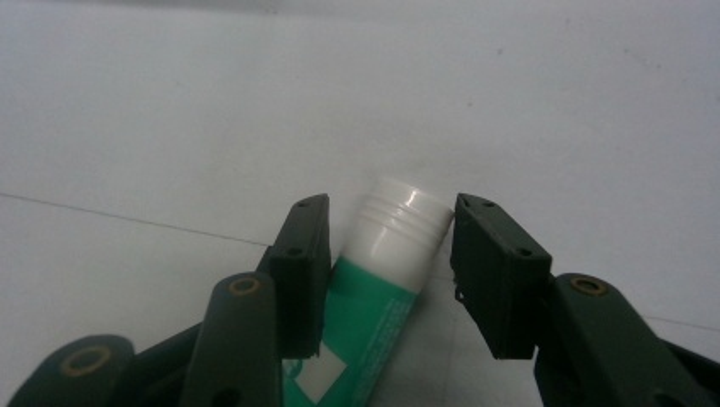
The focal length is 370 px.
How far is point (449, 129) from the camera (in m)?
0.126
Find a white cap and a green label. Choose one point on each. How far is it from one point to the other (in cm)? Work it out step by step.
White cap: pixel (396, 238), depth ≈ 8.3 cm
Green label: pixel (331, 379), depth ≈ 7.9 cm
Gap in the image plane ≈ 3.3 cm
Depth gap = 8.3 − 7.9 = 0.4 cm
Total distance = √(gap in the image plane² + depth gap²) = √(3.3² + 0.4²) = 3.3 cm
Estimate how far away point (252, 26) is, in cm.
14.0
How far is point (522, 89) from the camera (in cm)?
12.6
